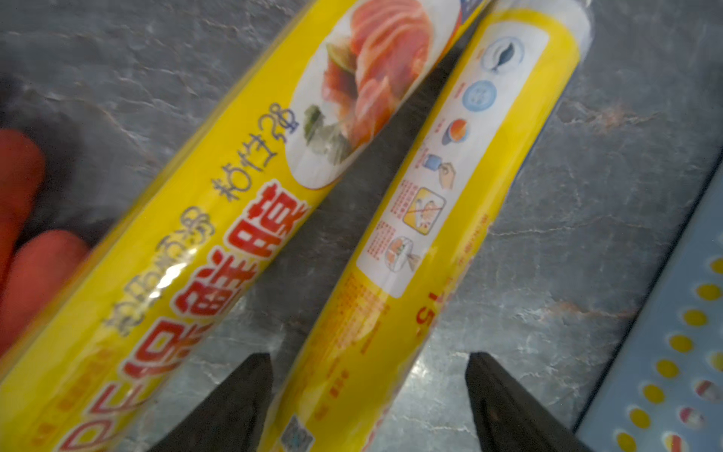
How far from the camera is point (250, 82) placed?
0.216ft

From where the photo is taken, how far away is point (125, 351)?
65 mm

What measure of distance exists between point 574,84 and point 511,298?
10.6 cm

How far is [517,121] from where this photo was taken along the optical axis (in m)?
0.08

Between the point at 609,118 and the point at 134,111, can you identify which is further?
the point at 609,118

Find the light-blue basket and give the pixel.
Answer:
[672,352]

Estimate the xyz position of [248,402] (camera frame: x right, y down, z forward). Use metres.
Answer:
(-0.037, 0.054, 0.081)

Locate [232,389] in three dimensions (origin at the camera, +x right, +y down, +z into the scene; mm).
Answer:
(-40, 47, 77)

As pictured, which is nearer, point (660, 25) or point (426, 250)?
point (426, 250)

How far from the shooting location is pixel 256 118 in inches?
2.51

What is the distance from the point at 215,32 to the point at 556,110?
155mm

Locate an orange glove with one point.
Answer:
(23,219)

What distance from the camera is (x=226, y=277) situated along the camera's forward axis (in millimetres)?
72

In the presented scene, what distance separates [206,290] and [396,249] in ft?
0.18

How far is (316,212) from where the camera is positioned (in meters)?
0.11

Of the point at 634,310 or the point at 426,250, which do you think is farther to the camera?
the point at 634,310

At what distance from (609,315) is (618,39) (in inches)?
5.63

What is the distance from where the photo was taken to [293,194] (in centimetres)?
7.1

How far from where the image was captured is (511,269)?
0.442 feet
